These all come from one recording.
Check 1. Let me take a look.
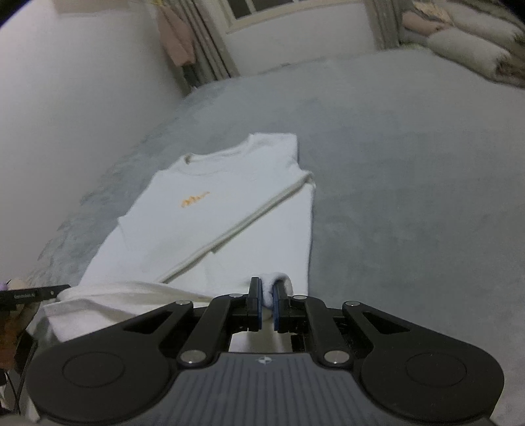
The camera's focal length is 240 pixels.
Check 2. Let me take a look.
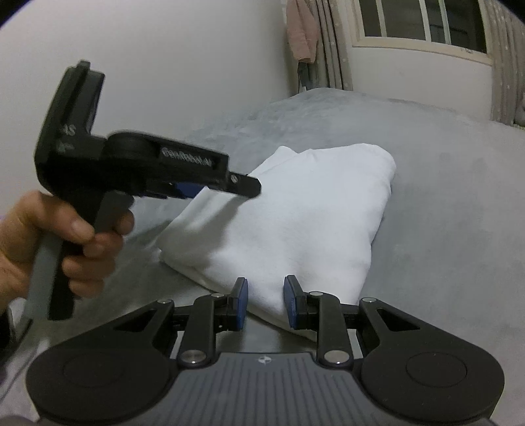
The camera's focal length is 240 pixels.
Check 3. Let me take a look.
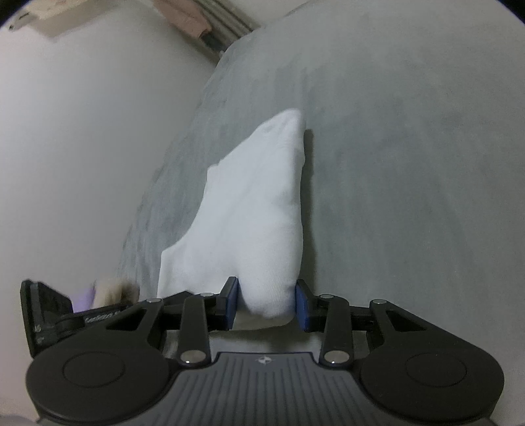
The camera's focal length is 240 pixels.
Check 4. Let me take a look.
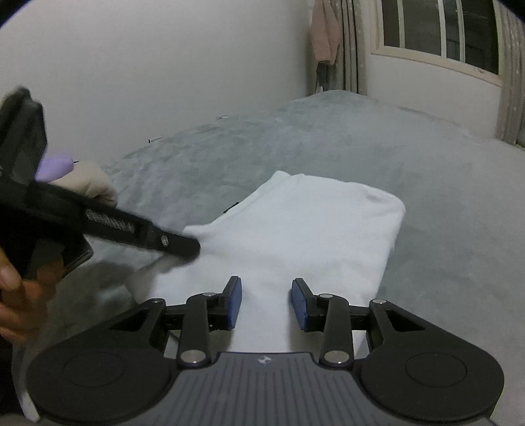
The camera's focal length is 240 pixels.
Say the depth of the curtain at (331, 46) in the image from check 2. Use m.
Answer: approx. 1.768 meters
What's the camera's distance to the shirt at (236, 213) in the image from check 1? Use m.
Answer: approx. 0.286 meters
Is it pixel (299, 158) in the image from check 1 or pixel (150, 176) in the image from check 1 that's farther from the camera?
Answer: pixel (150, 176) in the image from check 1
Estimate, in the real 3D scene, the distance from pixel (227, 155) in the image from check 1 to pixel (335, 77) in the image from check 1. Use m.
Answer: approx. 0.523 meters
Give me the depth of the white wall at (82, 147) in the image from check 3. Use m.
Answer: approx. 1.059 meters
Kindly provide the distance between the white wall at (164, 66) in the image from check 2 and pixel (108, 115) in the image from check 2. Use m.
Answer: approx. 0.450 meters
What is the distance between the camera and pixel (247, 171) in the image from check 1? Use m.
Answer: approx. 0.356 meters
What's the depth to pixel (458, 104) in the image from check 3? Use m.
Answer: approx. 0.152 meters
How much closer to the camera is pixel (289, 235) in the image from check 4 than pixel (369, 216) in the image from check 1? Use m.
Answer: 0.051 meters
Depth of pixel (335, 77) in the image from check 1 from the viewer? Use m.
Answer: approx. 0.666 meters
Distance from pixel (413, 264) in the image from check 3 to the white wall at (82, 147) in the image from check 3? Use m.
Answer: approx. 1.544 meters
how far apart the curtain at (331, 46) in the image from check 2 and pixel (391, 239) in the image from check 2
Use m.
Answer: approx. 2.364 meters
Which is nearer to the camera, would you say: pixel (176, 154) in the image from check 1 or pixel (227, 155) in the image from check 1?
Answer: pixel (227, 155) in the image from check 1
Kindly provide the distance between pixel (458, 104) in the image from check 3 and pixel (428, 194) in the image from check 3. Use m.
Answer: approx. 0.109 meters
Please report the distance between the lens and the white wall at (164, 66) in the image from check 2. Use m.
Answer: approx. 1.090 meters
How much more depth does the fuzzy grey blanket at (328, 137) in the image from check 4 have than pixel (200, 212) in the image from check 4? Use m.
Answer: approx. 0.235 meters
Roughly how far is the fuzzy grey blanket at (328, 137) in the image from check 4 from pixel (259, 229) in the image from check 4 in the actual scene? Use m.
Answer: approx. 0.436 meters
